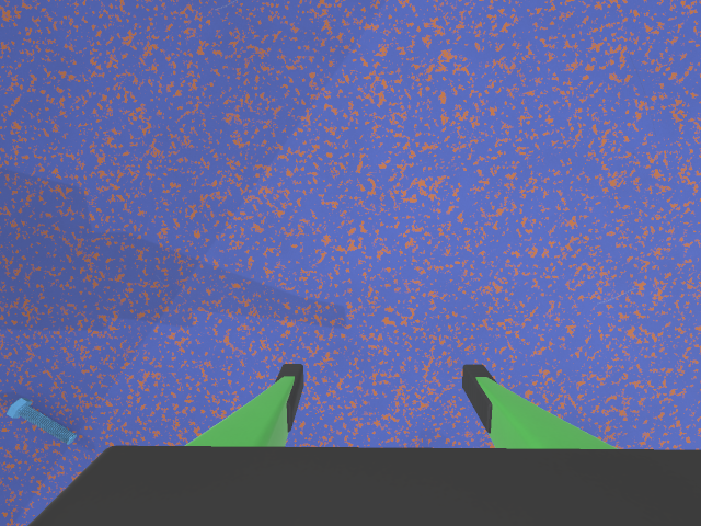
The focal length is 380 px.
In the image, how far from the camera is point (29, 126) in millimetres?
195

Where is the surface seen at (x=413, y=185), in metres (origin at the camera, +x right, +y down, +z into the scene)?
(0.032, -0.039, 0.192)

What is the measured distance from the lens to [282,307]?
200 mm

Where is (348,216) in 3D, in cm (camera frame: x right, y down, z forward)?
(-0.1, -2.4, 19.4)

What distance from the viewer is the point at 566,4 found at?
18.2cm

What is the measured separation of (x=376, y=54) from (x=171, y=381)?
20.1 centimetres

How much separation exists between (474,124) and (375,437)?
0.171 metres

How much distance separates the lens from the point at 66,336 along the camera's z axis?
20.5cm

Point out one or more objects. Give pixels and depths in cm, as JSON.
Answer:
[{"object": "bolt", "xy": [39, 420], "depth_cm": 20.3}]

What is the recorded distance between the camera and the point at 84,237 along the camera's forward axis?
0.200 meters

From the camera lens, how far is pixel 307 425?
0.674 feet

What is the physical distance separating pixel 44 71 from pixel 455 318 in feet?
0.803

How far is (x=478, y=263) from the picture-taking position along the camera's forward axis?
0.639 feet

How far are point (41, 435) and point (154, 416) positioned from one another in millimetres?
66

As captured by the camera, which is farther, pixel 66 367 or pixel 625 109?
pixel 66 367

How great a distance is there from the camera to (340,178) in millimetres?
193
